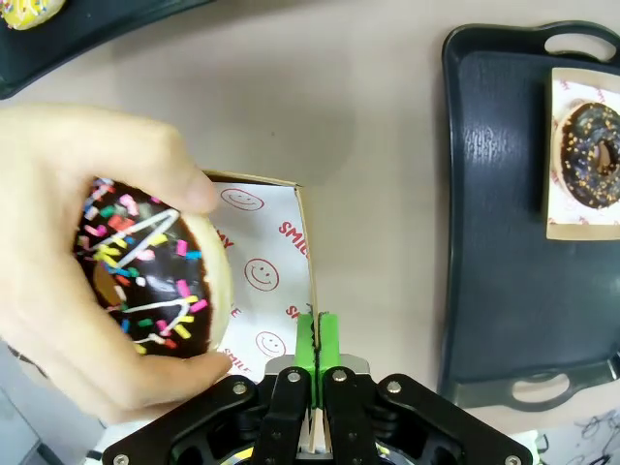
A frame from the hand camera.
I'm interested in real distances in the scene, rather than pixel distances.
> How far is the point at 402,126 to the point at 552,142?
about 5.0 inches
> What distance is the point at 260,225 from the camera at?
about 5.4 inches
> Estimate the camera's range to the point at 223,17.
about 10.3 inches
> Is the point at 552,142 farther from the camera than the point at 324,107, or is it the other way around?
the point at 324,107
> Tell me how far into the scene the point at 402,126 sits, measured from the camera.
about 10.9 inches
> What depth does the camera see the point at 600,232 at?
about 9.7 inches
> Estimate how far the point at 458,298 lies from the point at 223,17 in the physical scene.
about 13.5 inches
